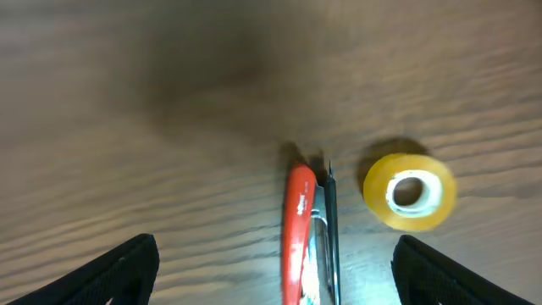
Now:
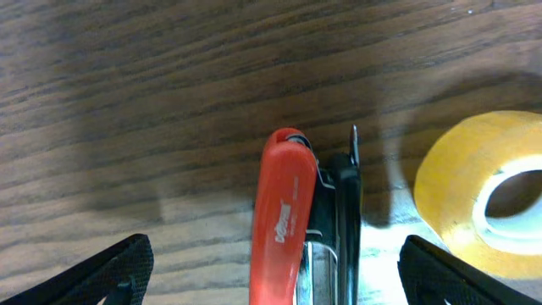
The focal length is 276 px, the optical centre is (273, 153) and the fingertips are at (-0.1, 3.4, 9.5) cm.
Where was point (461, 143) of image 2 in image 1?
[379, 167]
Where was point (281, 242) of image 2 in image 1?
[300, 214]
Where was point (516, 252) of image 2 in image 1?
[413, 217]
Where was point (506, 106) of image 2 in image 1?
[399, 151]
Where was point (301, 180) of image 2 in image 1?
[309, 183]
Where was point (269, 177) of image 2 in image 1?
[292, 181]
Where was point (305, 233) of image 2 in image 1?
[311, 210]
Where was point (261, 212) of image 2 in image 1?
[290, 200]
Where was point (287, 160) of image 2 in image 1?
[301, 174]
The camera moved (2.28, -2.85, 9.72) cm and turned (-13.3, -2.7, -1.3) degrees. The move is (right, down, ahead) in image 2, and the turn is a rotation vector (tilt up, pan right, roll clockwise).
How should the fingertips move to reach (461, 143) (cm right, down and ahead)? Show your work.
Match in image 1: (379, 167)
Lens distortion: small
With the camera's turn undone = (379, 167) rotated by (13.3, 2.7, 1.3) degrees = (396, 105)
Disparity in x = 396 - 461 = -65 px
Pixels from centre = 396 - 273 = 123 px
Depth = (focal length * move right - pixels from centre * move ahead) / disparity = (276 * 2.28 - 123 * 9.72) / (-65) = (629.28 - 1195.56) / (-65) = -566.28 / (-65) = 8.7 cm
Right of the camera = (x - centre x) * depth / focal length = (461 - 273) * 8.7 / 276 = 5.9 cm
Down from the camera = (y - centre y) * depth / focal length = (143 - 153) * 8.7 / 276 = -0.3 cm
Offset = (right, down, depth) - fingertips = (5.9, -0.3, 8.7) - (-0.1, 3.4, 9.5) = (6.0, -3.7, -0.8) cm
Between the fingers? no
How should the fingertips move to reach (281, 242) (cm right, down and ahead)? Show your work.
Match in image 1: (300, 214)
Lens distortion: small
With the camera's turn undone = (300, 214) rotated by (13.3, 2.7, 1.3) degrees = (312, 150)
Disparity in y = 150 - 242 = -92 px
Pixels from centre = 150 - 153 = -3 px
Depth = (focal length * move down - pixels from centre * move ahead) / disparity = (276 * (-2.85) - (-3) * 9.72) / (-92) = (-786.6 - (-29.16)) / (-92) = -757.44 / (-92) = 8.2 cm
Right of the camera = (x - centre x) * depth / focal length = (281 - 273) * 8.2 / 276 = 0.2 cm
Down from the camera = (y - centre y) * depth / focal length = (242 - 153) * 8.2 / 276 = 2.6 cm
Offset = (right, down, depth) - fingertips = (0.2, 2.6, 8.2) - (-0.1, 3.4, 9.5) = (0.3, -0.8, -1.3) cm
Between the fingers? maybe
